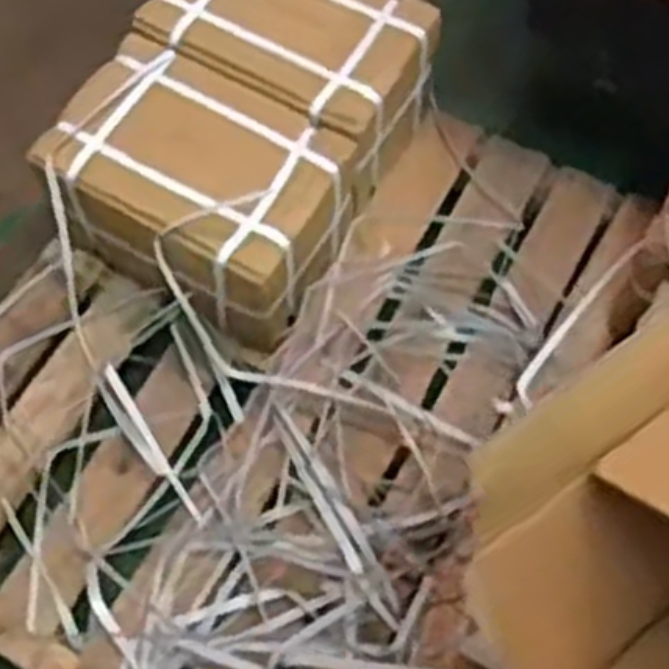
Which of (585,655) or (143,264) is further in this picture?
(143,264)

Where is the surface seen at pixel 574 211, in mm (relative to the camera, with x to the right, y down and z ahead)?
(289, -149, 1431)

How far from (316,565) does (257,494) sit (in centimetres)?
9.9

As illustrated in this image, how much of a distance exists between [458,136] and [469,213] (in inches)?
4.79

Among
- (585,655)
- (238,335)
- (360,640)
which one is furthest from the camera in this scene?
(238,335)

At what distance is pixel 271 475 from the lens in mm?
1294

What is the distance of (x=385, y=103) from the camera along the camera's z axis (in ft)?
4.32

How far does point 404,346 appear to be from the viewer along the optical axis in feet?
4.46

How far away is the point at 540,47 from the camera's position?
1.50 metres

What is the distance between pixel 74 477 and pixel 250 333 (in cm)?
25.7

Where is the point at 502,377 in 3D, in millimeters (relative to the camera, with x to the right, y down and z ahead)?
(190, 48, 1356)

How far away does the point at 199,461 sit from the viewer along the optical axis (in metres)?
1.30

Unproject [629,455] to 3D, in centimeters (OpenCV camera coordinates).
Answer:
(20.8, 8.5, 85.3)

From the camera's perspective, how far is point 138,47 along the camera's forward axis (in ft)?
4.33

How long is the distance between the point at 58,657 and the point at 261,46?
69.6 centimetres

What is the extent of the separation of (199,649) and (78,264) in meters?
0.47

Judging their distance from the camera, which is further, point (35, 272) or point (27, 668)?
point (35, 272)

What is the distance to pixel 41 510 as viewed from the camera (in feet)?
4.23

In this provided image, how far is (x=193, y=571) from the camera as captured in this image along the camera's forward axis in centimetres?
124.7

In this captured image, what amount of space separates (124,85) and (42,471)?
43.7cm

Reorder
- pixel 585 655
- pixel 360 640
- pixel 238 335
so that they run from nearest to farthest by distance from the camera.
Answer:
pixel 585 655
pixel 360 640
pixel 238 335

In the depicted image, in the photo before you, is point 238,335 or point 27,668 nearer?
point 27,668

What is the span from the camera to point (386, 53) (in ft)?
4.41
